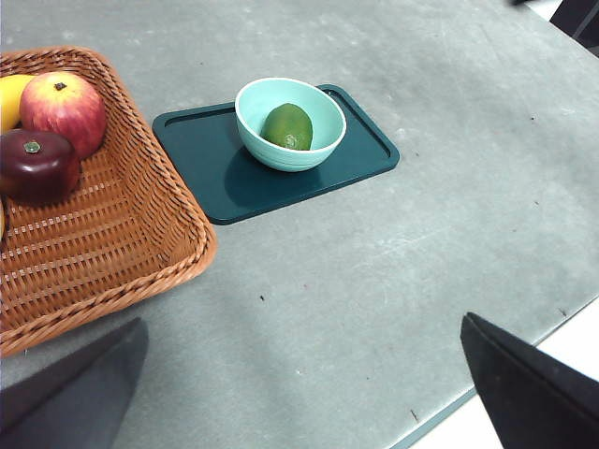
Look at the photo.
1. Based on this photo, what's the distance between the spot at pixel [446, 118] and the spot at pixel [355, 417]?
[A] 86.2 centimeters [B] 45.2 centimeters
B
2. Does the spot at pixel [355, 417] lie farther from the camera than the spot at pixel [124, 89]?
[A] Yes [B] No
B
3. Need the closer of the spot at pixel [446, 118] and the spot at pixel [345, 232] to the camera.
[A] the spot at pixel [446, 118] [B] the spot at pixel [345, 232]
B
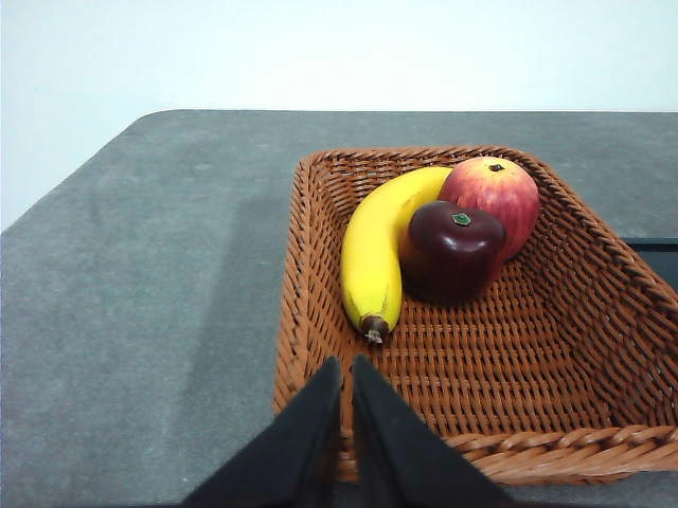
4. Based on this photo, what's the distance between the spot at pixel [24, 447] and the spot at pixel [367, 274]?
[A] 19.1 centimeters [B] 10.7 centimeters
A
5. Does the spot at pixel [180, 164] lie farther from the camera than the spot at pixel [482, 278]?
[A] No [B] Yes
B
6. Need the closer of the spot at pixel [652, 78] and the spot at pixel [366, 430] to the camera.
[A] the spot at pixel [652, 78] [B] the spot at pixel [366, 430]
B
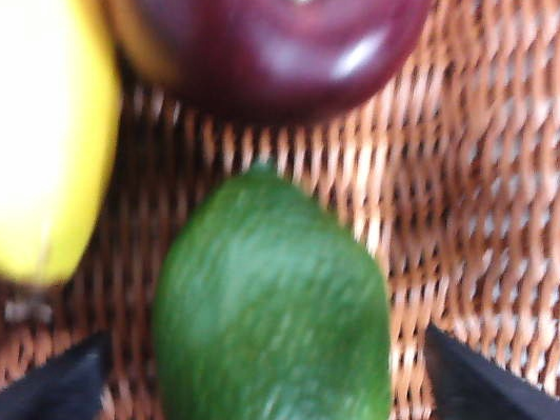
7. Based on this photo, what's the distance between the spot at pixel [382, 397] and the spot at pixel [198, 178]?
[A] 15.2 centimeters [B] 7.8 centimeters [C] 4.0 centimeters [D] 29.8 centimeters
B
8. Does the spot at pixel [107, 299] lie farther from the camera than the spot at pixel [65, 212]?
[A] No [B] Yes
B
9. Need the closer of the spot at pixel [83, 343] and the spot at pixel [217, 27] to the camera.
[A] the spot at pixel [217, 27] [B] the spot at pixel [83, 343]
A
